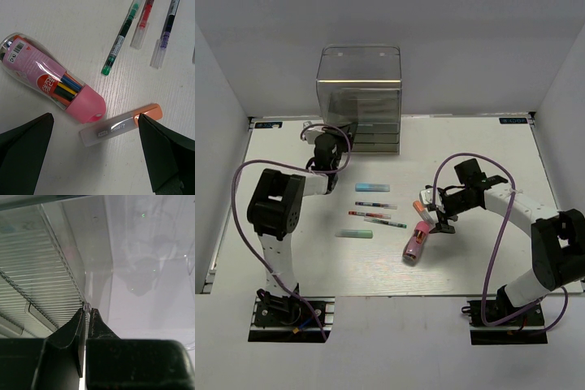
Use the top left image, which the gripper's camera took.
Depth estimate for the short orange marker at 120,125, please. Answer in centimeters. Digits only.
21

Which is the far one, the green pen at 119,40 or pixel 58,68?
green pen at 119,40

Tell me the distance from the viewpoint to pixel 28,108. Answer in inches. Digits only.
8

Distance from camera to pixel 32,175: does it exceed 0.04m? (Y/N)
Y

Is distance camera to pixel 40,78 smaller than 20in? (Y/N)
Y

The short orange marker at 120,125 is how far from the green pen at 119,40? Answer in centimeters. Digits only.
12

